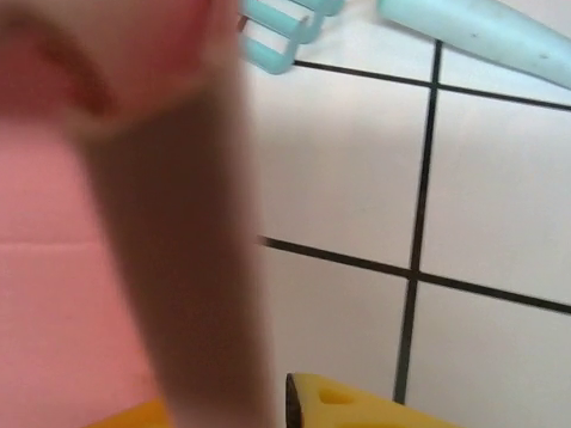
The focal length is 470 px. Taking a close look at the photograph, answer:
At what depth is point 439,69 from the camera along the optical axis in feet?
0.76

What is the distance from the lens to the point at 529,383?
15.3 cm

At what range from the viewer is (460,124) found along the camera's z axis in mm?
212

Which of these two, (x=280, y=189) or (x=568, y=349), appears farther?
(x=280, y=189)

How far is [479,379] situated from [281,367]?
0.209 feet

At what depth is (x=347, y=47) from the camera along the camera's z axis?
0.24 metres

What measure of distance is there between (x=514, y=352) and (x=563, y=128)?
10.8 centimetres

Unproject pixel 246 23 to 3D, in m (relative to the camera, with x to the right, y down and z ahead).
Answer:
(-0.020, -0.098, 0.245)

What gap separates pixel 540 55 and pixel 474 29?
31 millimetres

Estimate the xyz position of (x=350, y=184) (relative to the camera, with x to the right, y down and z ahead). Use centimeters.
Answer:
(2.6, -1.2, 19.4)

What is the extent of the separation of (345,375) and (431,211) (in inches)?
2.92

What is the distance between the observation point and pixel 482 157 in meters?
0.20

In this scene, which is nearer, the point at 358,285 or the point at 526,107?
the point at 358,285

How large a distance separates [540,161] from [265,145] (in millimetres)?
115

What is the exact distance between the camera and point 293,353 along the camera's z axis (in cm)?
15.6

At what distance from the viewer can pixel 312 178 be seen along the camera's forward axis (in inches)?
7.68

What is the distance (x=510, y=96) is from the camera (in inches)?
8.75

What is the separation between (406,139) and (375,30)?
0.07m

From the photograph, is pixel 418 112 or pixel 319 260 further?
pixel 418 112

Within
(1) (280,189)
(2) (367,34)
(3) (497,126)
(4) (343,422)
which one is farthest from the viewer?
(2) (367,34)

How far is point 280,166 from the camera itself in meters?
0.20

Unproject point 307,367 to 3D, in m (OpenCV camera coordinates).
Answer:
(0.007, 0.050, 0.154)

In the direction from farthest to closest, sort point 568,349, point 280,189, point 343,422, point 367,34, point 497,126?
point 367,34
point 497,126
point 280,189
point 568,349
point 343,422
